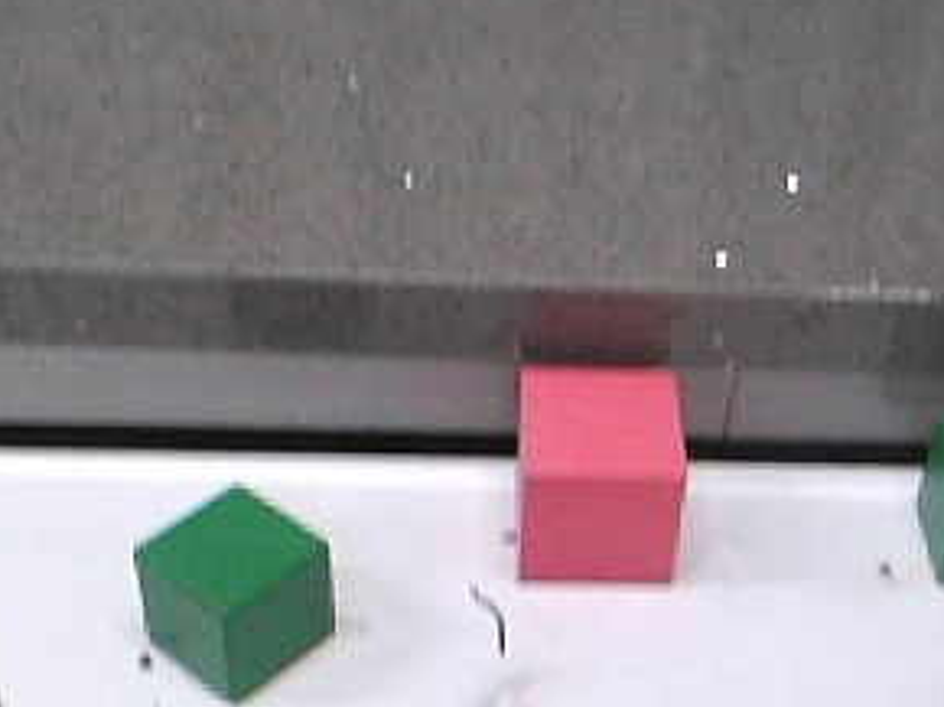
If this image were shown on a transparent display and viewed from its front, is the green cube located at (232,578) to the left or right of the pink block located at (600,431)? left
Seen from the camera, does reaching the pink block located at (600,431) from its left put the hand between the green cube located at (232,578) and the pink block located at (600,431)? yes
